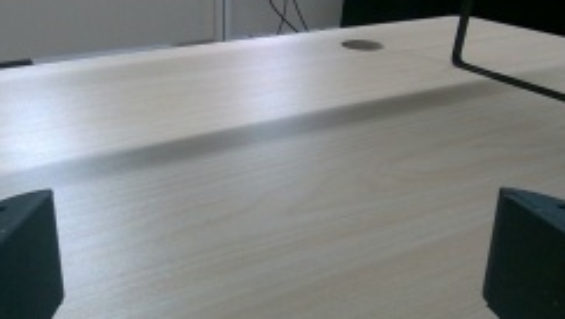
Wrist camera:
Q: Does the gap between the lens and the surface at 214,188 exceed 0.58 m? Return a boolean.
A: False
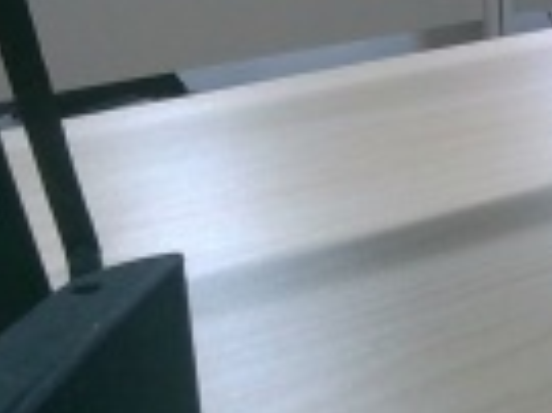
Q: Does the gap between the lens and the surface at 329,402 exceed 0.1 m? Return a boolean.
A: True
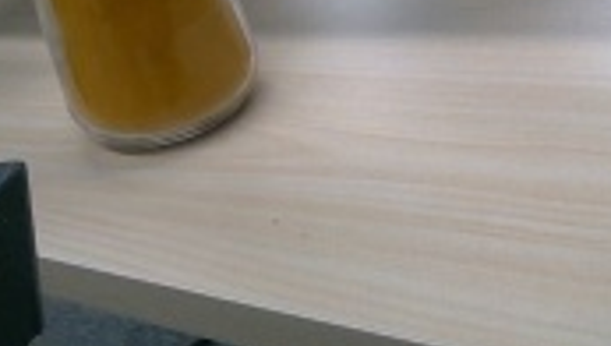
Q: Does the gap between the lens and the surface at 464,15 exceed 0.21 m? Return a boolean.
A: True
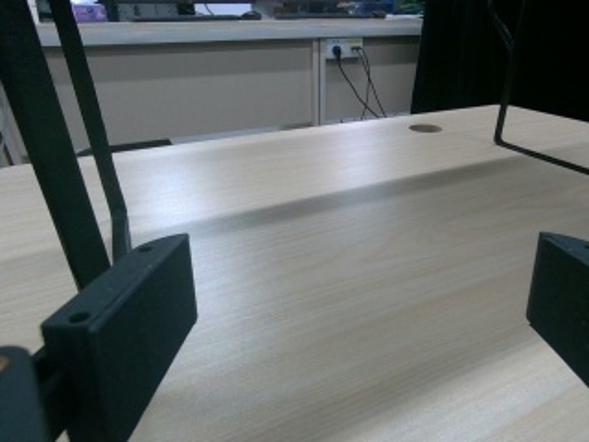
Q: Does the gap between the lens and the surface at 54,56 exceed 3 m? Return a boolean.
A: False
